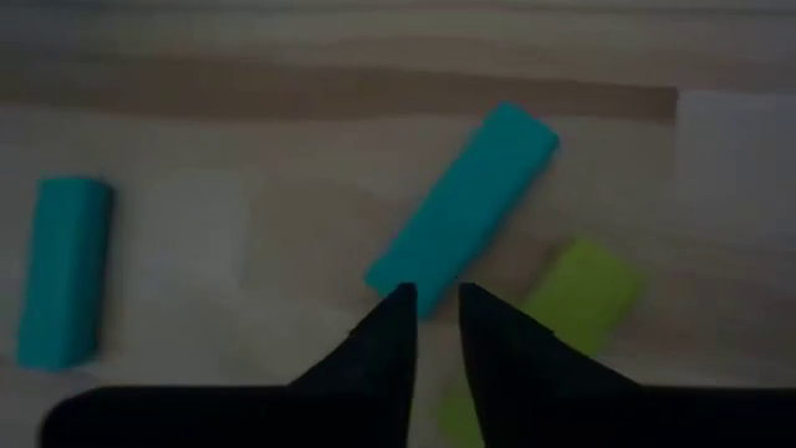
<question>If this image loads line by line from the top down, which of the lime block @ (578, 293) or the cyan block @ (460, 213) appears on screen first?</question>
<answer>the cyan block</answer>
<question>If the camera were level and pointing due south, would the lime block @ (578, 293) be toward the east or west?</question>
<answer>west</answer>
